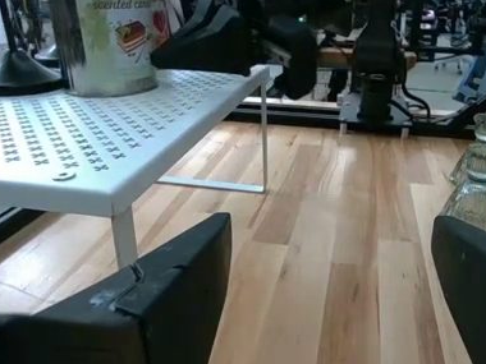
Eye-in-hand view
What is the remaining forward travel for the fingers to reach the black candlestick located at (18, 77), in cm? 25.9 centimetres
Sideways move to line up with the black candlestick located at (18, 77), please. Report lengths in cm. left 25.1 centimetres
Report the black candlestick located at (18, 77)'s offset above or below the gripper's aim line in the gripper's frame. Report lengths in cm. up 1.0 centimetres
